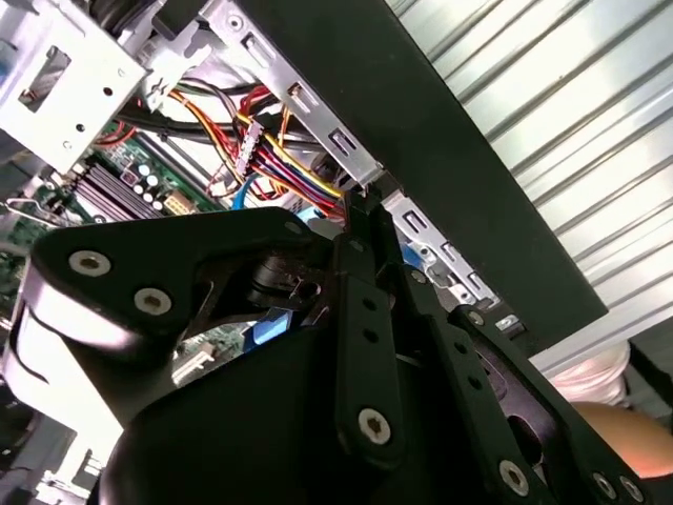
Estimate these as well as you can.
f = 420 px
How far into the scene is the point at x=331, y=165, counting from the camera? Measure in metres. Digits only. 0.291
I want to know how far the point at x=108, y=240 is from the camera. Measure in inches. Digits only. 3.0
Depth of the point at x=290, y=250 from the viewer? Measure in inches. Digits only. 4.3
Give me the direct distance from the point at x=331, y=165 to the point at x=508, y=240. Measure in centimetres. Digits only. 14.6
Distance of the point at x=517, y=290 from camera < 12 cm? No.
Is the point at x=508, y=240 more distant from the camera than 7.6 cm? Yes.
